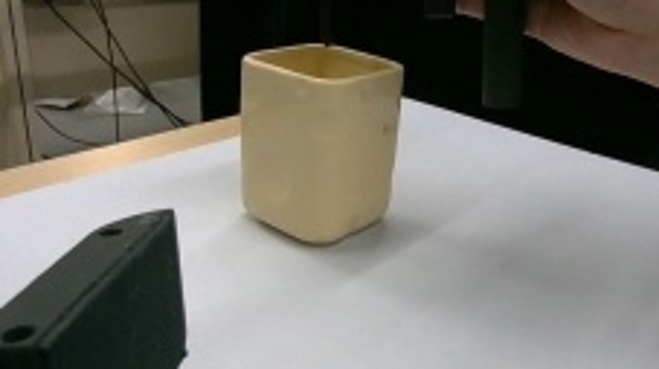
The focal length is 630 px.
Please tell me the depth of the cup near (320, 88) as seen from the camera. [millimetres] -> The cup near (320, 88) sits 355 mm from the camera.
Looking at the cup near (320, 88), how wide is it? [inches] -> The span of the cup near (320, 88) from edge to edge is 3.9 in.
